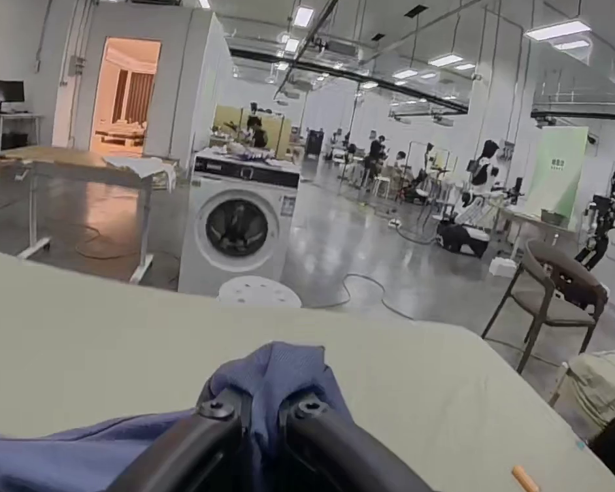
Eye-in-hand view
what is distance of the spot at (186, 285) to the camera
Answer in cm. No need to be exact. 203 cm.
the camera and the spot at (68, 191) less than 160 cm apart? No.
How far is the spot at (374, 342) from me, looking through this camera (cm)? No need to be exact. 93 cm.
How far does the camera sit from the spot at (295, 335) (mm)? 881 mm.
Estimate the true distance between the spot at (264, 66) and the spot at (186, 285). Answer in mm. 6764 mm.
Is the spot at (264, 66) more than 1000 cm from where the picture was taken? No.
